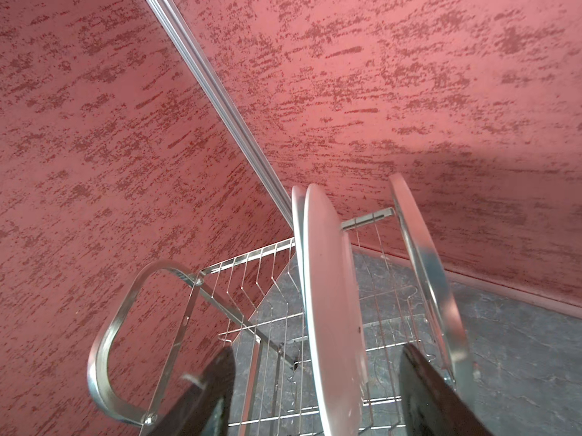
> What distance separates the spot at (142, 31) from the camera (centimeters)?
approx. 52.4 centimeters
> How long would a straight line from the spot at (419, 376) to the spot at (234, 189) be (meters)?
approx. 0.672 meters
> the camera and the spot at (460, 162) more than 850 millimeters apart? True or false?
false
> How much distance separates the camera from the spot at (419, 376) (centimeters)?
approx. 7.4 centimeters
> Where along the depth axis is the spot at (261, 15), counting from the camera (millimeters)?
approx. 412 millimeters
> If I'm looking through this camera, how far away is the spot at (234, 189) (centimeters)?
approx. 71.0 centimeters
